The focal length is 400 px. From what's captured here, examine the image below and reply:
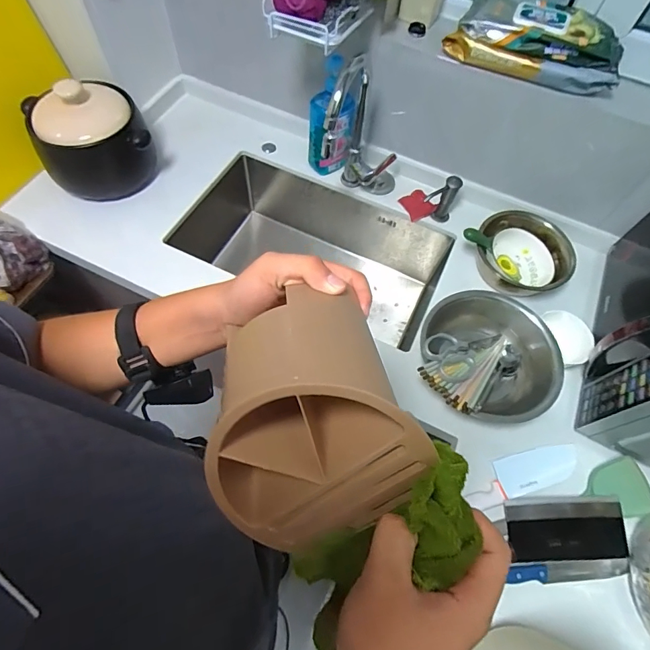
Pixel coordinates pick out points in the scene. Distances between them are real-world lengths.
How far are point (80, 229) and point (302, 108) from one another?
0.812 m

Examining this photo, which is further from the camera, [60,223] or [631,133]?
[60,223]

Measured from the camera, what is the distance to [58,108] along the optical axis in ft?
2.653

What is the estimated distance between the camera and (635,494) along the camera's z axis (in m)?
0.699

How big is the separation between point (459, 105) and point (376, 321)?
58.6 centimetres

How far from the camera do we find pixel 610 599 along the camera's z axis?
688 mm

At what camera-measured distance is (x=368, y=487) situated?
0.247 m

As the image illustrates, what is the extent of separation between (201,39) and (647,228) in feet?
4.147

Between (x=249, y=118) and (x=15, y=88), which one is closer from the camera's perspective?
(x=15, y=88)

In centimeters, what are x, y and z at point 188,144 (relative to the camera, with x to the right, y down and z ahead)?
(-40.5, -53.6, 119.7)

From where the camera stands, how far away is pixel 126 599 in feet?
0.820

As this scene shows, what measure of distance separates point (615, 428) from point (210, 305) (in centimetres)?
69.4

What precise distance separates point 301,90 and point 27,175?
794 millimetres

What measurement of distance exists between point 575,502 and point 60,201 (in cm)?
154.7

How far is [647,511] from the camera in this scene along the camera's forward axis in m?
0.686

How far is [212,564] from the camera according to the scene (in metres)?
0.348

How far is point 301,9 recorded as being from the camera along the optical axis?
2.152 ft

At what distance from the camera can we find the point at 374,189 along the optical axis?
1.020 meters

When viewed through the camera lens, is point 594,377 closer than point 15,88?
Yes

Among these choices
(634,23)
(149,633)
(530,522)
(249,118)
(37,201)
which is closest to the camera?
(149,633)

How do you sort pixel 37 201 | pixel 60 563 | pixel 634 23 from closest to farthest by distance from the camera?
pixel 60 563, pixel 634 23, pixel 37 201

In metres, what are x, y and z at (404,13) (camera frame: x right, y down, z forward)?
(0.165, -0.645, 0.838)

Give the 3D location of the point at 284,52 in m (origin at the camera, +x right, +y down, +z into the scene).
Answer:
(-0.114, -0.761, 1.130)
